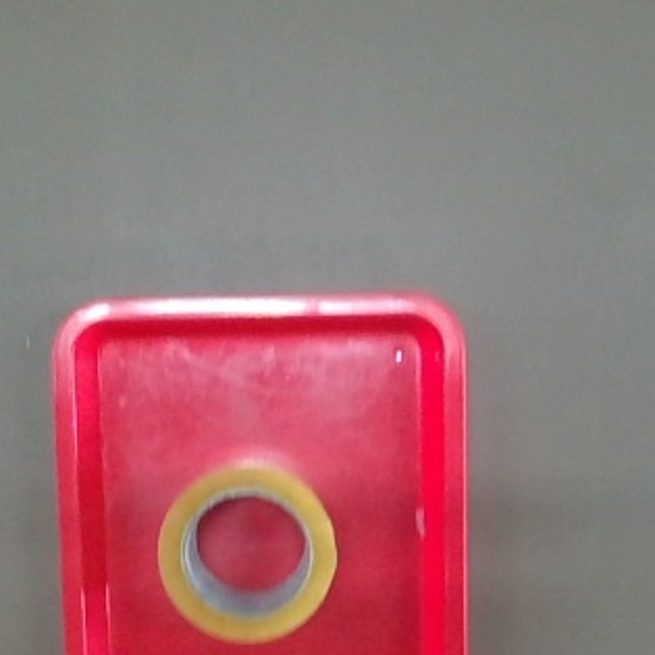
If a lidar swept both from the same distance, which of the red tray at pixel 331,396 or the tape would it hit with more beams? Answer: the red tray
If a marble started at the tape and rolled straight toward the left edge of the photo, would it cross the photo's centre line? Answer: no
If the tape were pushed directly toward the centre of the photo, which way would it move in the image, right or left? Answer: right
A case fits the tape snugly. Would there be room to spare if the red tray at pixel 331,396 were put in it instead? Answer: no
